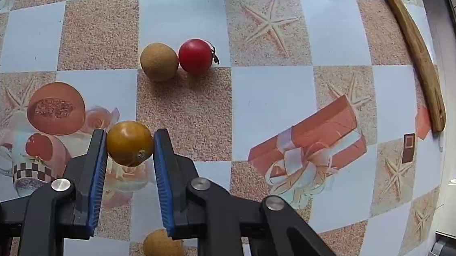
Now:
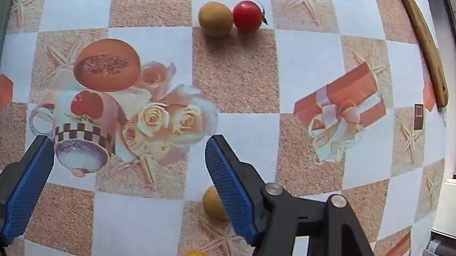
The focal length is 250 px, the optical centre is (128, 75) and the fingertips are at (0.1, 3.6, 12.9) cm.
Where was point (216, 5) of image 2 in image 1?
[159, 47]
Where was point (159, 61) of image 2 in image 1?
[104, 106]
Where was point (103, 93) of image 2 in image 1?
[53, 137]
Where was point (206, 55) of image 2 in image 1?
[151, 100]
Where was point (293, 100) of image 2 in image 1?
[248, 146]
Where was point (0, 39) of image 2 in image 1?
out of view
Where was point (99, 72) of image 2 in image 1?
[49, 115]
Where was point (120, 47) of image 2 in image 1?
[66, 91]
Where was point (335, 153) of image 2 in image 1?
[298, 200]
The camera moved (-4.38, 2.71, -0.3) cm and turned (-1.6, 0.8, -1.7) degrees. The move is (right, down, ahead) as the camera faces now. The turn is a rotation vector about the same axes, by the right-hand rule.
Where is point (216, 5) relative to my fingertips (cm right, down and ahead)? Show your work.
In image 1: (159, 47)
Lens distortion: too large to triangulate
Depth by eye ≈ 16.0 cm
Right of the camera ≈ 6.1 cm
Down from the camera ≈ -4.8 cm
From the fingertips = (right, down, depth) - fingertips = (6.1, -4.8, 16.0) - (0.1, 3.6, 12.9) = (6.0, -8.4, 3.1) cm
Between the fingers? no
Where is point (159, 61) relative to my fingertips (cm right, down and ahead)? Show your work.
In image 1: (104, 106)
Lens distortion: small
Without the rotation = (104, 106) rotated by (1.6, -0.8, 1.7) degrees = (100, 98)
Disparity in x = 100 - 159 = -59 px
Pixels from centre = 100 - 128 = -28 px
Depth = (focal length * move right - pixels from centre * move ahead) / disparity = (250 * (-4.38) - (-28) * (-0.3)) / (-59) = (-1095 - 8.4) / (-59) = -1103.4 / (-59) = 18.7 cm
Right of the camera = (x - centre x) * depth / focal length = (159 - 128) * 18.7 / 250 = 2.3 cm
Down from the camera = (y - centre y) * depth / focal length = (61 - 75) * 18.7 / 250 = -1.0 cm
From the fingertips = (right, down, depth) - fingertips = (2.3, -1.0, 18.7) - (0.1, 3.6, 12.9) = (2.2, -4.6, 5.8) cm
Between the fingers? no
